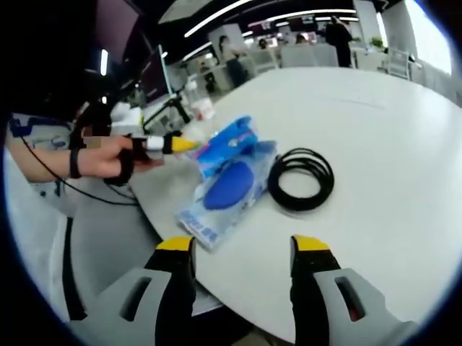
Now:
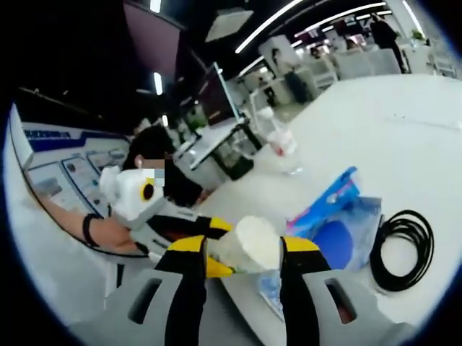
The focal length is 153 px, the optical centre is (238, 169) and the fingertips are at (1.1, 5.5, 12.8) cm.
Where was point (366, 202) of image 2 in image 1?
[263, 145]
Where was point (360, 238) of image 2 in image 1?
[259, 170]
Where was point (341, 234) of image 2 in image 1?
[244, 171]
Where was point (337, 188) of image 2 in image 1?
[237, 134]
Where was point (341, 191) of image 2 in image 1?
[242, 137]
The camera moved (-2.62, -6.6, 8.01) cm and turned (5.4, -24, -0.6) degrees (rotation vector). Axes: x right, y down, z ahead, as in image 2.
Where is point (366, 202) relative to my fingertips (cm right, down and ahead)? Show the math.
Same point in image 1: (263, 145)
Lens distortion: too large to triangulate
Estimated depth ≈ 15.9 cm
Right of the camera ≈ 18.4 cm
Down from the camera ≈ 4.9 cm
Offset = (right, down, depth) − fingertips = (18.4, 4.9, 15.9) − (1.1, 5.5, 12.8) = (17.3, -0.6, 3.1) cm
Between the fingers? no
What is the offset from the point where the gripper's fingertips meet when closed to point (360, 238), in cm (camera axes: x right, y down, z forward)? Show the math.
Same point in image 1: (259, 170)
Lens distortion: too large to triangulate
Estimated depth ≈ 14.1 cm
Right of the camera ≈ 16.5 cm
Down from the camera ≈ 9.3 cm
Offset = (right, down, depth) − fingertips = (16.5, 9.3, 14.1) − (1.1, 5.5, 12.8) = (15.4, 3.8, 1.3) cm
Between the fingers? no
